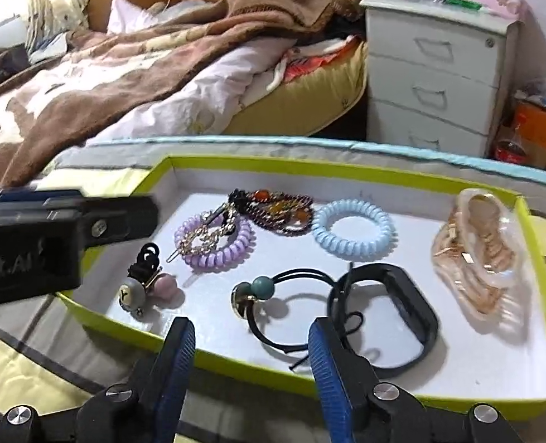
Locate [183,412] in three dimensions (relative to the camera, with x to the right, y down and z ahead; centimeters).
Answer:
(-4.3, 9.5, 14.8)

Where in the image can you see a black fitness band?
[391, 314]

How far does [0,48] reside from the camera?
63.29 inches

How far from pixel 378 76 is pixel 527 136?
1.616 feet

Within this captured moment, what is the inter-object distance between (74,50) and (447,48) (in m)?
2.284

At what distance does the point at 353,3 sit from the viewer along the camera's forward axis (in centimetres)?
82.7

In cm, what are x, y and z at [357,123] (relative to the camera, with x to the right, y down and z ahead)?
(28.9, -33.3, 110.8)

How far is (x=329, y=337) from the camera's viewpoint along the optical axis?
0.104 metres

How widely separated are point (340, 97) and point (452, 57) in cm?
34.0

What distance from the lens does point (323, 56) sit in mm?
882

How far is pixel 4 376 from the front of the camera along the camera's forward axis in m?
0.158

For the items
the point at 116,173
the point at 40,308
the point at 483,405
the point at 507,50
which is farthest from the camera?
the point at 507,50

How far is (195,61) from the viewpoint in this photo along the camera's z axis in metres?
0.771

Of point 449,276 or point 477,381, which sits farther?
point 449,276

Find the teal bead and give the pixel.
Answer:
(262, 288)

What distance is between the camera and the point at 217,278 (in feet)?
0.684

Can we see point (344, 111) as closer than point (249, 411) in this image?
No

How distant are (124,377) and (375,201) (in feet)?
0.663

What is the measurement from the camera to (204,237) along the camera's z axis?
225mm
